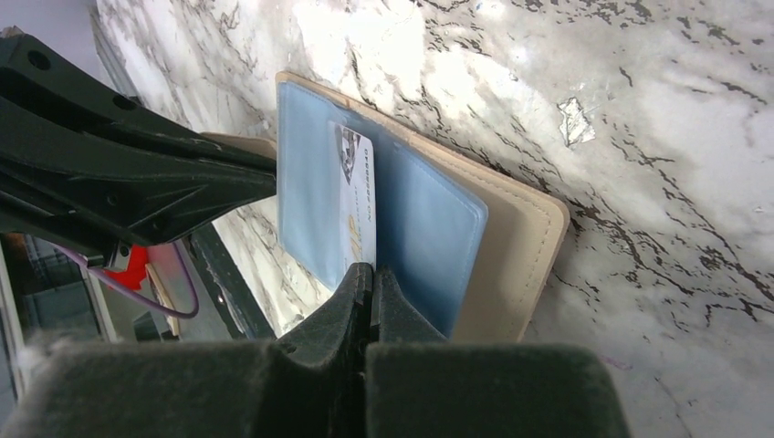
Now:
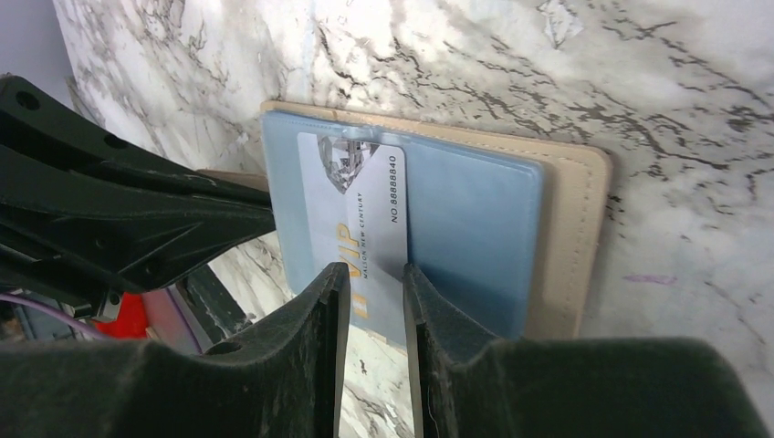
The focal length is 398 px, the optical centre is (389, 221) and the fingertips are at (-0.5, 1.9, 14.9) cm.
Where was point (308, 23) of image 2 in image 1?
[341, 42]
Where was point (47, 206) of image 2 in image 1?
[64, 167]
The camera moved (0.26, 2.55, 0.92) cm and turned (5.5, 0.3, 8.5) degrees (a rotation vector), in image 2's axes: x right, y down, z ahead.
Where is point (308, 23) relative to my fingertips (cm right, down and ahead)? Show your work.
In image 1: (341, 42)
Lens distortion: small
Corrected for the turn = (341, 42) rotated by (-5.5, -0.3, -8.5) degrees = (318, 95)
Disparity in y = 95 - 23 = 72 px
Pixels from centre = 95 - 221 = -126 px
Depth = (focal length * move down - pixels from centre * move ahead) / disparity = (398 * 2.55 - (-126) * 0.92) / 72 = (1014.9 - (-115.92)) / 72 = 1130.82 / 72 = 15.7 cm
Right of the camera = (x - centre x) * depth / focal length = (308 - 389) * 15.7 / 398 = -3.2 cm
Down from the camera = (y - centre y) * depth / focal length = (23 - 221) * 15.7 / 398 = -7.8 cm
Offset = (right, down, depth) - fingertips = (-3.2, -7.8, 15.7) - (-0.5, 1.9, 14.9) = (-2.7, -9.7, 0.8) cm
Is that point where the fingertips would close? no
